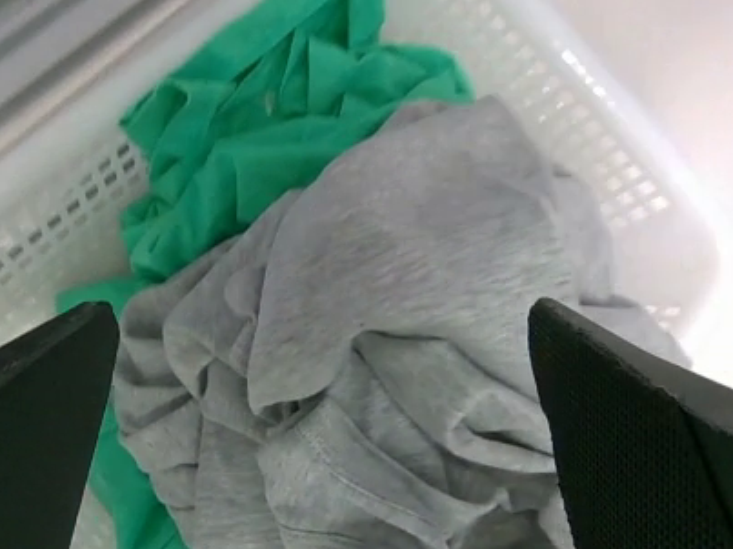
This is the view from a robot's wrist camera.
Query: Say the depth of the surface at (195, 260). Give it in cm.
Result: Approximately 29.4 cm.
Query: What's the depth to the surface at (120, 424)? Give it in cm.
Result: Approximately 28.7 cm.
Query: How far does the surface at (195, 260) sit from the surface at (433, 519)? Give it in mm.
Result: Approximately 142 mm.
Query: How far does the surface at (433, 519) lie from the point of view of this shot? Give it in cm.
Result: Approximately 21.9 cm.
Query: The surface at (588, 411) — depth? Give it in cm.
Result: Approximately 12.1 cm.
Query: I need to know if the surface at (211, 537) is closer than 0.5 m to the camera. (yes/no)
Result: Yes.
